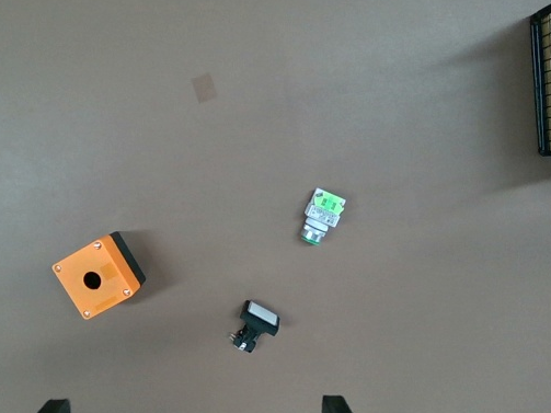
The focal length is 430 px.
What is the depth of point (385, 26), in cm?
48.0
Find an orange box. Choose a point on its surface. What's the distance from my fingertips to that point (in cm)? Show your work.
Where the fingertips would meet: at (199, 407), depth ≈ 16.4 cm
Orange box: at (99, 275), depth ≈ 50.3 cm
Ahead = object depth - fingertip depth = 50.3 - 16.4 = 33.9 cm
Right of the fingertips ≈ -14.0 cm
Down from the fingertips ≈ -2.8 cm
Distance = sqrt(ahead^2 + right^2 + down^2) = sqrt(33.9^2 + (-14.0)^2 + (-2.8)^2) = 36.8 cm
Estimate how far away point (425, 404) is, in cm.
56.9
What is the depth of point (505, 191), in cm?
50.7
